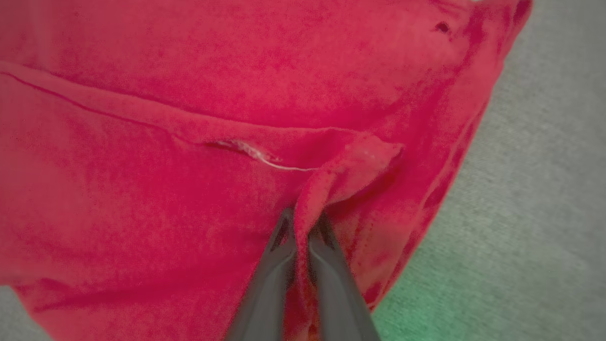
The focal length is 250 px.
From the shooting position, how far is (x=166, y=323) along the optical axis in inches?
3.75

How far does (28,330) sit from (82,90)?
0.119m

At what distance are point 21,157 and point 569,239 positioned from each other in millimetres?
259

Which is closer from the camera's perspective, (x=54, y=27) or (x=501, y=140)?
(x=501, y=140)

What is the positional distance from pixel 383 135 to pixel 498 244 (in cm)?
6.2

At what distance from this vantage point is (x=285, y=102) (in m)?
0.113

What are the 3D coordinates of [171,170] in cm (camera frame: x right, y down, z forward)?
(-6.0, 0.0, 11.1)

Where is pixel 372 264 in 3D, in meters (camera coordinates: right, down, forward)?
(0.026, 0.036, 0.093)

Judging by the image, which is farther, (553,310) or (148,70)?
(148,70)

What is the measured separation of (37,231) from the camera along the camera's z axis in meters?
0.109

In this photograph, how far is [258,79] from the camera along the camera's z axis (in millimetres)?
118

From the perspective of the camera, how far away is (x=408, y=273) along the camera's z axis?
0.096 m

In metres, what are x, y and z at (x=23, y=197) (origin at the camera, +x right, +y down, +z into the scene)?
(-0.140, 0.014, 0.113)

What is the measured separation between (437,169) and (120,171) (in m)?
0.142

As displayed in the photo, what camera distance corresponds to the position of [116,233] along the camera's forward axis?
10.7 cm

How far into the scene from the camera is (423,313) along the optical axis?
0.093m

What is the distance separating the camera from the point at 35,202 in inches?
4.45

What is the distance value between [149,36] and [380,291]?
0.165m

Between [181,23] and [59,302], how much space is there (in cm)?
14.6

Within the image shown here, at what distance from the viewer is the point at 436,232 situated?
0.322ft
